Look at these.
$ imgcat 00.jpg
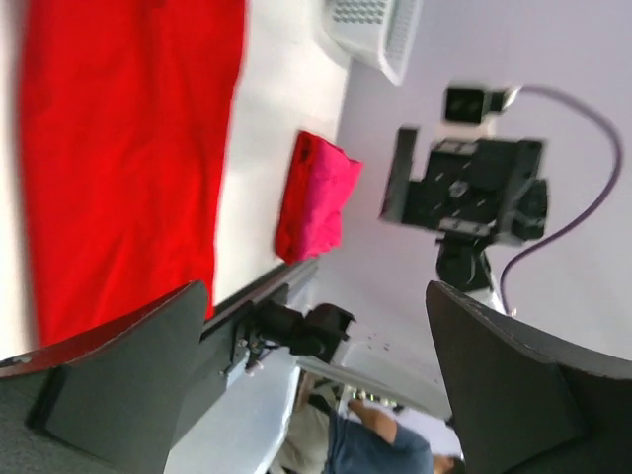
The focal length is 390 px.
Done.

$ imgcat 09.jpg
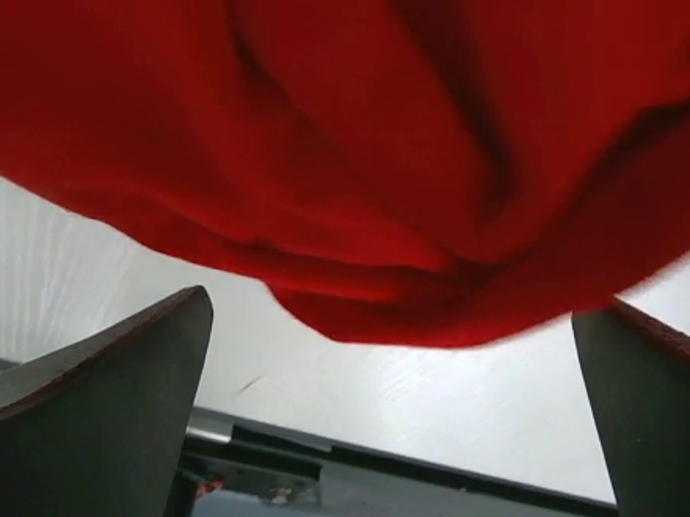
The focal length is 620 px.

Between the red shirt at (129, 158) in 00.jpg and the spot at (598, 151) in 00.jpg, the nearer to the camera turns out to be the red shirt at (129, 158) in 00.jpg.
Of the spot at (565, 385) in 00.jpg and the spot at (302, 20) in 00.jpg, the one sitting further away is the spot at (302, 20) in 00.jpg.
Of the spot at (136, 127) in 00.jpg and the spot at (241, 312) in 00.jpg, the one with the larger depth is the spot at (241, 312) in 00.jpg.
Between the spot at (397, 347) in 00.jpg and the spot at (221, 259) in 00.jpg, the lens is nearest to the spot at (221, 259) in 00.jpg.
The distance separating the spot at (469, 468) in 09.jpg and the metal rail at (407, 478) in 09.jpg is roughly 2 inches.
